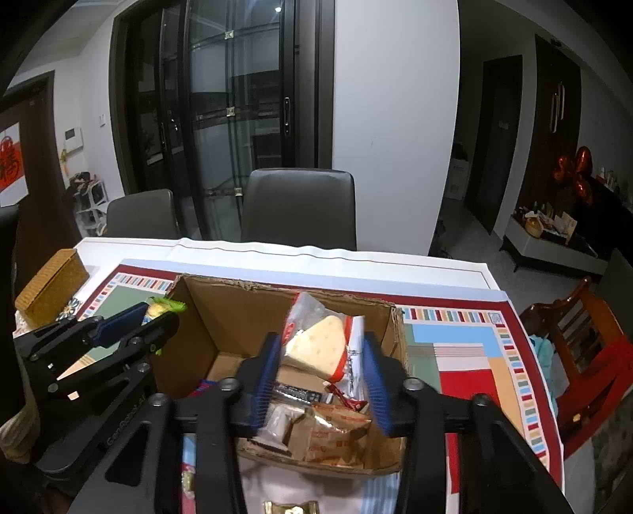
Query: please estimate depth for the pale cracker
Measure in centimetres.
Result: 11.5 cm
Query: Locate any box and estimate the distance from the camera (centimetres).
Result: (x=237, y=312), 25.9 cm
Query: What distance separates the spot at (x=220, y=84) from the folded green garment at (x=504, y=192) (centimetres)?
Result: not visible
